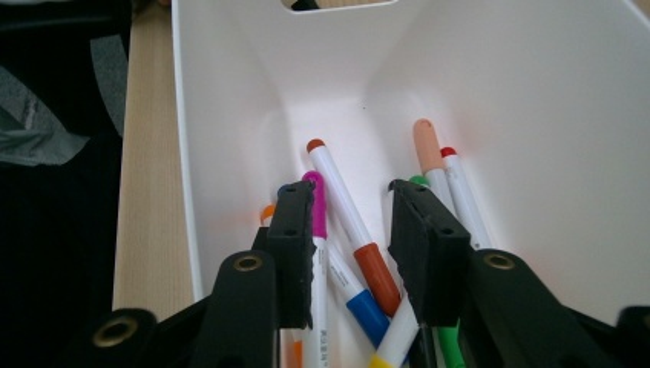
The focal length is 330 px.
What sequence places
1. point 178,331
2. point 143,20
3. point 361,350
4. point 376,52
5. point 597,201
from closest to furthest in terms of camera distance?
point 178,331
point 597,201
point 361,350
point 376,52
point 143,20

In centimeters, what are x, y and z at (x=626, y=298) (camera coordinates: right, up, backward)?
(14.6, -5.4, -15.9)

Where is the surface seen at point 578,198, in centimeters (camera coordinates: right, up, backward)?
(13.5, -0.7, -17.4)

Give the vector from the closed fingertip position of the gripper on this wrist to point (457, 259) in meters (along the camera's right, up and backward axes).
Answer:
(0.021, -0.009, 0.038)

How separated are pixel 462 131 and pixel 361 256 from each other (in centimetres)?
12.6

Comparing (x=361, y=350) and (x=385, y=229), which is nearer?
(x=361, y=350)

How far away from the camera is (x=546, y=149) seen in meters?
0.188

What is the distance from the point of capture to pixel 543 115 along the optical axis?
0.607 ft

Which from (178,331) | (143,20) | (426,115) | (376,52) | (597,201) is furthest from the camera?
(143,20)

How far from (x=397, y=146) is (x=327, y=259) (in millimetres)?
112

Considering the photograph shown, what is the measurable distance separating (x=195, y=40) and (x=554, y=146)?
190 mm

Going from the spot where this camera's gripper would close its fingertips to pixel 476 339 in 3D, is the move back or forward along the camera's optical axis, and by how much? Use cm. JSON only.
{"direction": "back", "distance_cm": 4.4}

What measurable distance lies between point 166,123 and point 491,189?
0.255 m

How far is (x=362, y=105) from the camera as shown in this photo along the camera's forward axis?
28.0cm

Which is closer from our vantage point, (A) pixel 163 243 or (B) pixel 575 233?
(B) pixel 575 233

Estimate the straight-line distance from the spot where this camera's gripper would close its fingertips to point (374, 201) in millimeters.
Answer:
139

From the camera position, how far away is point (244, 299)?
0.197 feet

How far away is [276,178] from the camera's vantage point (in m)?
0.248

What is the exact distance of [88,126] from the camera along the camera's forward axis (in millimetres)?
434

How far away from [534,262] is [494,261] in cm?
17.6

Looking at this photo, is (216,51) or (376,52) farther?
(376,52)

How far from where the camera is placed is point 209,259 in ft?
0.251

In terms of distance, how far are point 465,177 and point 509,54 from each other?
0.086 metres

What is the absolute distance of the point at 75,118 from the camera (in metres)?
0.417

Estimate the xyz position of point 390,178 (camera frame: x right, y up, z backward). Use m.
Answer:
(0.051, 0.005, -0.256)

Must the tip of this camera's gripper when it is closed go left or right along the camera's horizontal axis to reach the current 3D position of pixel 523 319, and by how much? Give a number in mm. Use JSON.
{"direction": "right", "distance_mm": 24}

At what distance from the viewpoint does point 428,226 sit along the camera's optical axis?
0.079 m
